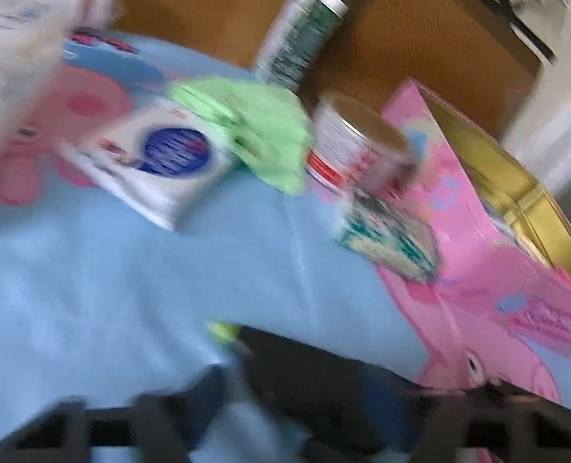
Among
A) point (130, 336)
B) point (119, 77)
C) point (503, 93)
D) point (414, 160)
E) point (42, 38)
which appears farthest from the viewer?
point (503, 93)

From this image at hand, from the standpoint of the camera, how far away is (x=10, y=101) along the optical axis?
0.516 ft

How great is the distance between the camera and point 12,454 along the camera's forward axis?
5.8cm

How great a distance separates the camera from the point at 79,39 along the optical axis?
30.6cm

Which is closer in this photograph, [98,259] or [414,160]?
[98,259]

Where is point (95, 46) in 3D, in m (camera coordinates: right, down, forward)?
(-0.173, -0.176, 0.308)

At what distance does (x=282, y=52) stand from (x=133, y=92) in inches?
7.89

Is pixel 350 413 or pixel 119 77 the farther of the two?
pixel 119 77

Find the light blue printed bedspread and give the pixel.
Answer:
[77, 288]

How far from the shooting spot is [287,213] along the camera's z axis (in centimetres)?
25.7

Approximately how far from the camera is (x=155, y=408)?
0.279 feet

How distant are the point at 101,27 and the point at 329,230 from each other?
29.5 cm

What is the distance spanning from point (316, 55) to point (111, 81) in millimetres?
242

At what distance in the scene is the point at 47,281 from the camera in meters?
0.14

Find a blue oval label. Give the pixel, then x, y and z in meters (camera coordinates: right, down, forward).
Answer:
[162, 159], at (-0.068, -0.041, 0.214)

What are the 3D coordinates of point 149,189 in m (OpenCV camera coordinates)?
(-0.069, -0.023, 0.195)

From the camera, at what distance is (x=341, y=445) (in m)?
0.15

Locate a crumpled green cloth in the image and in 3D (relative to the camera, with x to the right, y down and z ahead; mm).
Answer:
[264, 128], at (-15, -76, 285)

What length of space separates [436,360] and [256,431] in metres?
0.13

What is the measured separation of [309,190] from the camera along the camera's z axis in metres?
0.29
